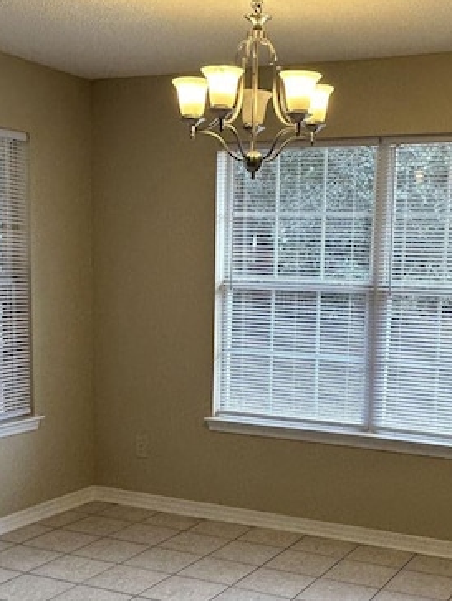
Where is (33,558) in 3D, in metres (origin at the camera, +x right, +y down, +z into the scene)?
(-0.91, 1.23, 4.10)

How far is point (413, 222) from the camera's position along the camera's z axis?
14.0 feet

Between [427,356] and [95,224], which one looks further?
[95,224]

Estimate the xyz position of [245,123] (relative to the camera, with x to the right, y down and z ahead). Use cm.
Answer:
(8, -63, 330)

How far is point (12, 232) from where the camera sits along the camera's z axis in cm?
455

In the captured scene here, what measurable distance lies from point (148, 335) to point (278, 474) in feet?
3.53

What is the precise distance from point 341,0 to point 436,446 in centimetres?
205

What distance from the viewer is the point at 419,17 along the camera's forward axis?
352cm

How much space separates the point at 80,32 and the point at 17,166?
893 mm

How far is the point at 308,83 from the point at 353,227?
149 centimetres

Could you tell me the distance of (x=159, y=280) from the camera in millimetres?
4883

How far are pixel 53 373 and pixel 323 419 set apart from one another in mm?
1499

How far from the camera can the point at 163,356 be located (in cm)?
490

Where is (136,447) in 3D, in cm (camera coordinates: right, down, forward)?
(-51, 85, 501)

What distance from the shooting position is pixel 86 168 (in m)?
5.05

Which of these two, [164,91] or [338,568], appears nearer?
[338,568]

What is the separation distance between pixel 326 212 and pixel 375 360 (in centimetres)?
77

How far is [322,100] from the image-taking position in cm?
305

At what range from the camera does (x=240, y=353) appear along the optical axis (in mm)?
4726

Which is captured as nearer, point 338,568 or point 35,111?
point 338,568

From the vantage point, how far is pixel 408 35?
3.82 meters
